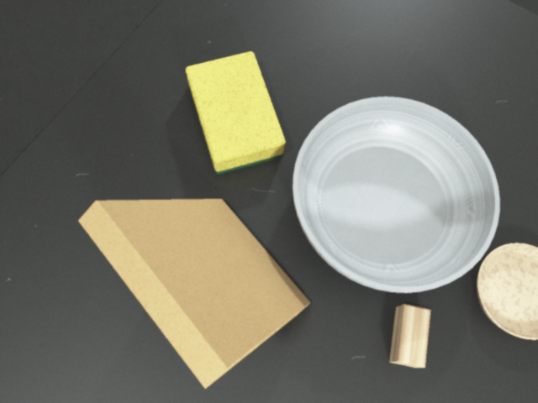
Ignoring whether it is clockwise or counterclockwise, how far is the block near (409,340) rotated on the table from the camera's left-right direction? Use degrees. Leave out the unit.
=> 78
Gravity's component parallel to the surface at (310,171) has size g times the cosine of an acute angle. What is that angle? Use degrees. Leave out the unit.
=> 42
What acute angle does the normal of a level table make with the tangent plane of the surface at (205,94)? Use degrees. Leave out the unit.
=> 90
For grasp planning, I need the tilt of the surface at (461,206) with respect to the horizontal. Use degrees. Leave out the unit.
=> 41
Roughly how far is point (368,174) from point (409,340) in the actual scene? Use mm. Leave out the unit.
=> 162
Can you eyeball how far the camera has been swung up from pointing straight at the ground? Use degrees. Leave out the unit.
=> 19
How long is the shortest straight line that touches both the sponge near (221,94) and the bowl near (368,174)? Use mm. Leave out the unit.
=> 20
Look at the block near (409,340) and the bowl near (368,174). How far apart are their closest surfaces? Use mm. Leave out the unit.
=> 12
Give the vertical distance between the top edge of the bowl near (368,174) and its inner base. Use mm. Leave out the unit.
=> 43
